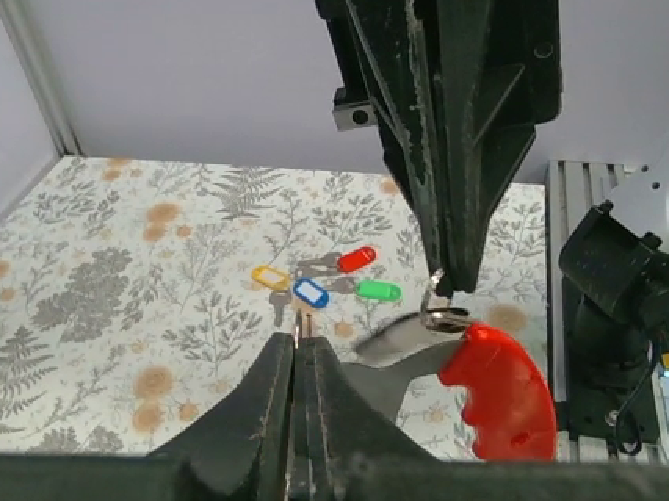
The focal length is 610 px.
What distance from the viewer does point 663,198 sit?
0.46 meters

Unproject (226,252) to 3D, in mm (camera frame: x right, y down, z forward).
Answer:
(-130, 3, 727)

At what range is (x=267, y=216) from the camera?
0.78 m

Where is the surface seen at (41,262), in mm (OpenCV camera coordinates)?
(-366, 14, 741)

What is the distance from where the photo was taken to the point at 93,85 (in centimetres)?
89.9

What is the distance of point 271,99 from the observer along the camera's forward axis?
848mm

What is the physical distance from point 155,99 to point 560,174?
1.881ft

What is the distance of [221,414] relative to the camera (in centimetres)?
9.1

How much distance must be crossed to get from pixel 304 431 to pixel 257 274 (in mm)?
613

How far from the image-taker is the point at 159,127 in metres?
0.92

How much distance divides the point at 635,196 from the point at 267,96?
0.52 m

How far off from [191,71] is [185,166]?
0.13 metres

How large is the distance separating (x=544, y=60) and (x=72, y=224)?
73.0cm

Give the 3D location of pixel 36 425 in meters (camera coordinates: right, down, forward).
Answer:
(-0.283, 0.166, 0.558)

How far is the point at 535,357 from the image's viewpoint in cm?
58.3

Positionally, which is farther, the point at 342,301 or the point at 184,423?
the point at 342,301

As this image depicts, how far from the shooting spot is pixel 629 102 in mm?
753

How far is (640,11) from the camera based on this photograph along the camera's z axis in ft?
2.24

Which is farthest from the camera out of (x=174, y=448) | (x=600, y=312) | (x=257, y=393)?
(x=600, y=312)

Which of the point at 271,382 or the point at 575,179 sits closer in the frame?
the point at 271,382

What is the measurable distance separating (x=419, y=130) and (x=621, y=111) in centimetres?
69.8

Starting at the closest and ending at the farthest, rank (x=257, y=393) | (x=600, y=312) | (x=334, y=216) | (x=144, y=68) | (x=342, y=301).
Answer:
(x=257, y=393)
(x=600, y=312)
(x=342, y=301)
(x=334, y=216)
(x=144, y=68)

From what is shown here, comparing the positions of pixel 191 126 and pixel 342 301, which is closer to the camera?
pixel 342 301
